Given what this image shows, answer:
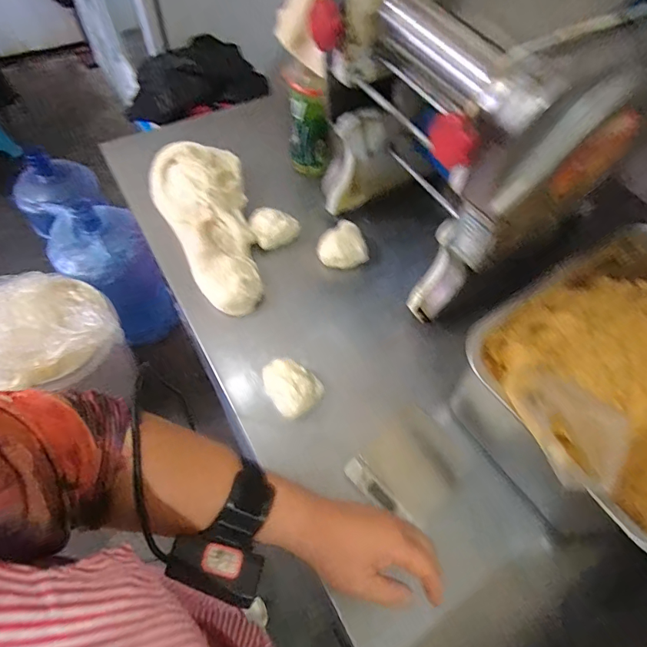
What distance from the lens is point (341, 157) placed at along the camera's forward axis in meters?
0.653

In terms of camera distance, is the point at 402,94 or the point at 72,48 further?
the point at 72,48

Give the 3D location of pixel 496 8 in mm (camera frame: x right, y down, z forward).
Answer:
(206, -374, 521)

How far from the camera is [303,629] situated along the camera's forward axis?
3.568 ft

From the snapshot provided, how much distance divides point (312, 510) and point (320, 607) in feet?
3.085

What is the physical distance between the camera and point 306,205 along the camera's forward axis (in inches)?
31.85

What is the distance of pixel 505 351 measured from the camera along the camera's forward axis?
463mm

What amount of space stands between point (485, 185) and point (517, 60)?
0.322ft

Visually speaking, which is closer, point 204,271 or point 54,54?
point 204,271

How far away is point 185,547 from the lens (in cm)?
33.3

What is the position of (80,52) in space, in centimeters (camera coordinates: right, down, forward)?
(-124.8, -139.0, 224.9)

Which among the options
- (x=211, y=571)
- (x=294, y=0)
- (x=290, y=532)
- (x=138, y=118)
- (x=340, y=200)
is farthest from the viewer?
(x=138, y=118)

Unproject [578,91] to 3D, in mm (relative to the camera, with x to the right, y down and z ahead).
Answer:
(202, -183, 346)

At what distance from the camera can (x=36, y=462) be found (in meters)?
0.241

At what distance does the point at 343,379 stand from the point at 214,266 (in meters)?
0.359

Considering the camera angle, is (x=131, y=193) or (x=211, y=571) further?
(x=131, y=193)

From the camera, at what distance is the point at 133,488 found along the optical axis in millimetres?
325

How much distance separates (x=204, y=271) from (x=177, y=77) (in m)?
0.769

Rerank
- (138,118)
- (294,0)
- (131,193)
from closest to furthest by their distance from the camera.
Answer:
(294,0), (131,193), (138,118)

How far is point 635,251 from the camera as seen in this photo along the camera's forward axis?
55.9cm

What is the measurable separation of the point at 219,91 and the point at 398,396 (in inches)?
36.54

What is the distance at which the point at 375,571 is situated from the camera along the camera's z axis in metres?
0.354
